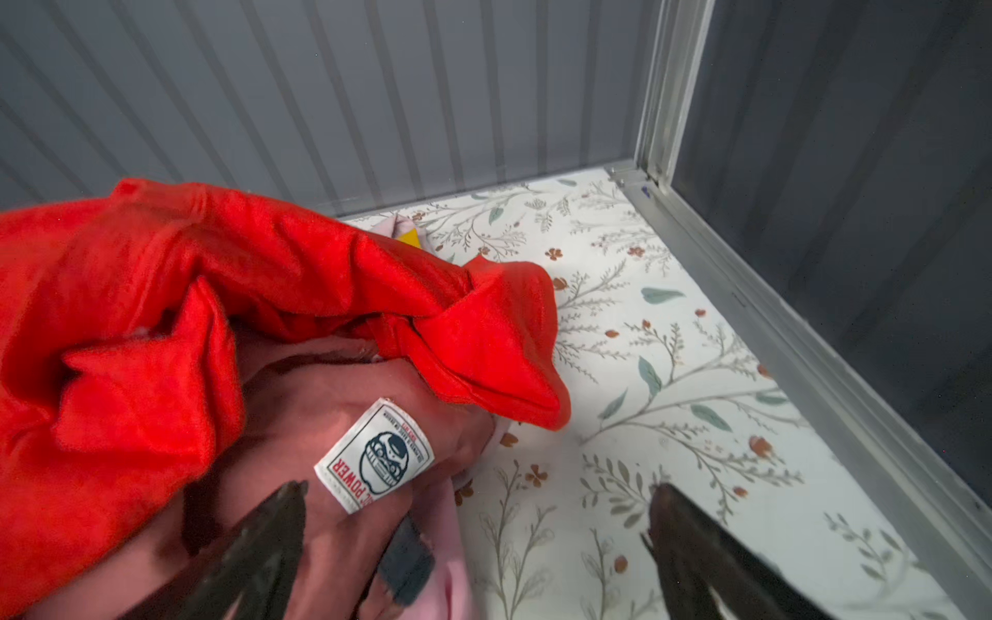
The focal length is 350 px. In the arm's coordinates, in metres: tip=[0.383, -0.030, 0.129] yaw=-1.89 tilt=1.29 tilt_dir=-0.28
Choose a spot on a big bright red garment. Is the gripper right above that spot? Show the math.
Big bright red garment: at (129, 274)
Spot straight below the gripper: (506, 591)
Gap right in the image ~ -0.093 m
Gap up in the image ~ 0.044 m
Image right, in the arm's axes = (cos(yaw), sin(yaw)) = (cos(-1.89), sin(-1.89)) = (-0.314, -0.949)
Image up, in the arm's axes = (-sin(yaw), cos(yaw)) = (0.949, -0.314)
Move = gap right * image right + gap up * image up = -0.093 * (-0.314, -0.949) + 0.044 * (0.949, -0.314) = (0.071, 0.074) m
Target = tip + move = (0.383, -0.030) + (0.071, 0.074) = (0.454, 0.044) m
Length of the move = sqrt(0.071**2 + 0.074**2) = 0.103 m
Lined up (within 0.02 m)? 0.103 >= 0.02, so no
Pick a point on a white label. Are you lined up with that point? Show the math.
White label: at (380, 455)
Spot straight below the gripper: (506, 591)
Gap right in the image ~ -0.045 m
Gap up in the image ~ 0.031 m
Image right, in the arm's axes = (cos(yaw), sin(yaw)) = (cos(-1.89), sin(-1.89)) = (-0.314, -0.949)
Image up, in the arm's axes = (-sin(yaw), cos(yaw)) = (0.949, -0.314)
Move = gap right * image right + gap up * image up = -0.045 * (-0.314, -0.949) + 0.031 * (0.949, -0.314) = (0.044, 0.033) m
Target = tip + move = (0.383, -0.030) + (0.044, 0.033) = (0.427, 0.003) m
Length of the move = sqrt(0.044**2 + 0.033**2) = 0.055 m
Lined up (within 0.02 m)? 0.055 >= 0.02, so no
